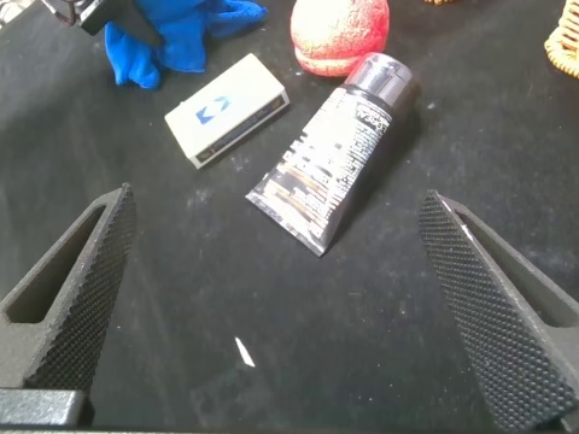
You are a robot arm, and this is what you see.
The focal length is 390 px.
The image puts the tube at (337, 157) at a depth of 25.8 cm.
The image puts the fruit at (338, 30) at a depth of 27.7 cm.
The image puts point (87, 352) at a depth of 8.3 cm.
